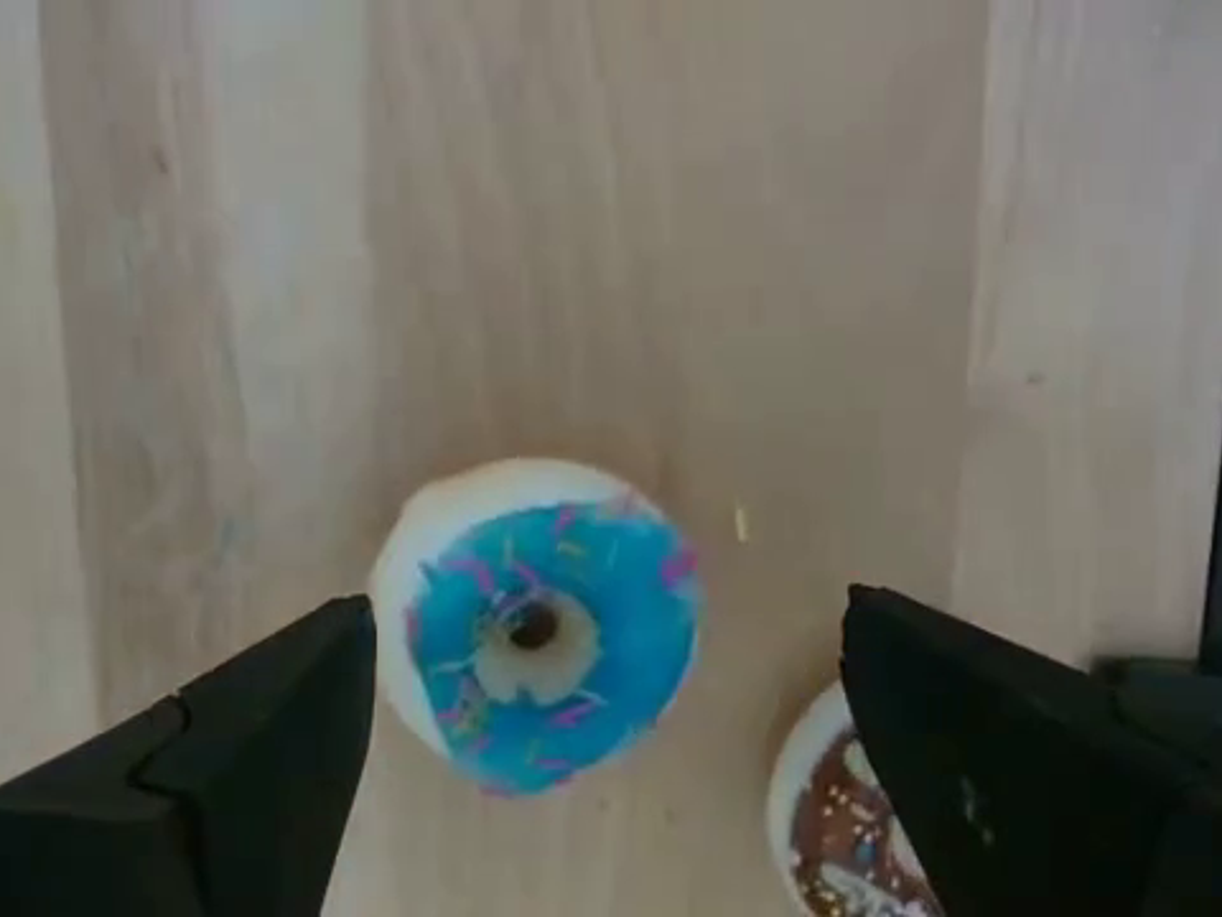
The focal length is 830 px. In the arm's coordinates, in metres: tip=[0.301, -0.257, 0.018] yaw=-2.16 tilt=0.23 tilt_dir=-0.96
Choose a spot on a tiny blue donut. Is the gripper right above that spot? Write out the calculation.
Tiny blue donut: pixel (538, 627)
Spot straight below the gripper: (591, 591)
Error right in the image: about -0.007 m
Error up in the image: about -0.007 m
Image right, in the arm's axes = (cos(yaw), sin(yaw)) = (cos(-2.16), sin(-2.16)) = (-0.556, -0.831)
Image up, in the arm's axes = (-sin(yaw), cos(yaw)) = (0.831, -0.556)
Move = error right * image right + error up * image up = -0.007 * (-0.556, -0.831) + (-0.007) * (0.831, -0.556) = (-0.002, 0.010) m
Goal = tip + move = (0.301, -0.257) + (-0.002, 0.010) = (0.299, -0.247) m
Distance to move = sqrt((-0.002)^2 + 0.010^2) = 0.010 m
Lined up (within 0.02 m)? 0.010 < 0.02, so yes
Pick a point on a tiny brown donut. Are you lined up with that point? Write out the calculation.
Tiny brown donut: pixel (854, 821)
Spot straight below the gripper: (591, 591)
Error right in the image: about 0.040 m
Error up in the image: about -0.036 m
Image right, in the arm's axes = (cos(yaw), sin(yaw)) = (cos(-2.16), sin(-2.16)) = (-0.556, -0.831)
Image up, in the arm's axes = (-sin(yaw), cos(yaw)) = (0.831, -0.556)
Move = error right * image right + error up * image up = 0.040 * (-0.556, -0.831) + (-0.036) * (0.831, -0.556) = (-0.052, -0.013) m
Goal = tip + move = (0.301, -0.257) + (-0.052, -0.013) = (0.249, -0.270) m
Distance to move = sqrt((-0.052)^2 + (-0.013)^2) = 0.054 m
Lined up (within 0.02 m)? 0.054 >= 0.02, so no
